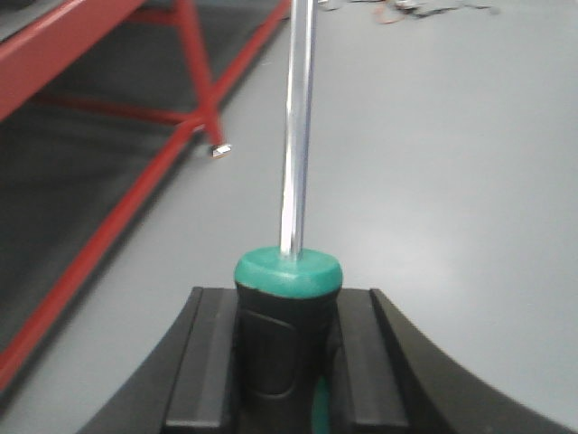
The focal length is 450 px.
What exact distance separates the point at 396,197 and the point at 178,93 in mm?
1113

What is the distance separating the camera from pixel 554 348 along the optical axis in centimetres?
113.2

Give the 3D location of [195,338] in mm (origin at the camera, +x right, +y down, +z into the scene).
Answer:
(-20, 29, 95)

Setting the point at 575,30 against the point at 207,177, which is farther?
the point at 575,30

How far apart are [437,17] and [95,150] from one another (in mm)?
1781

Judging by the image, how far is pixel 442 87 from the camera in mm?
1896

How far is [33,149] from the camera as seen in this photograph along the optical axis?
1837mm

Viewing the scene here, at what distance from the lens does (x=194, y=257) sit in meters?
1.438

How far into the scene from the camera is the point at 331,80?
6.626 ft

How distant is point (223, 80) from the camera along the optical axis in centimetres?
187.1

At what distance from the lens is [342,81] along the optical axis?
6.578ft

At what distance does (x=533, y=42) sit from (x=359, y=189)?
122.2cm

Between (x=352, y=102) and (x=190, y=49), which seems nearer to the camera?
(x=190, y=49)

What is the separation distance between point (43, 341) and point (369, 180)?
1141 millimetres

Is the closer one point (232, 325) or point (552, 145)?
point (232, 325)

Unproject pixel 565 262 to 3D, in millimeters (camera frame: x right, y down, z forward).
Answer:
(794, 176, 1287)

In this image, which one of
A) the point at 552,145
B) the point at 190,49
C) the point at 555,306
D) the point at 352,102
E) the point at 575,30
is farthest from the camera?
the point at 575,30

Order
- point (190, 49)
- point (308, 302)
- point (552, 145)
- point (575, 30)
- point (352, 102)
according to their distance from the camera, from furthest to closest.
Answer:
1. point (575, 30)
2. point (352, 102)
3. point (552, 145)
4. point (190, 49)
5. point (308, 302)

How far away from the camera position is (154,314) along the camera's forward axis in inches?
51.81

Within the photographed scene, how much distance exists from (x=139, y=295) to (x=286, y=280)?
1.374 metres

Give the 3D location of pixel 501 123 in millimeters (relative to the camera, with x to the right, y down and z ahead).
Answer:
(807, -296, 1701)

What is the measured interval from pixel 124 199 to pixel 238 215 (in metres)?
0.380

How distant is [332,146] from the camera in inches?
67.61
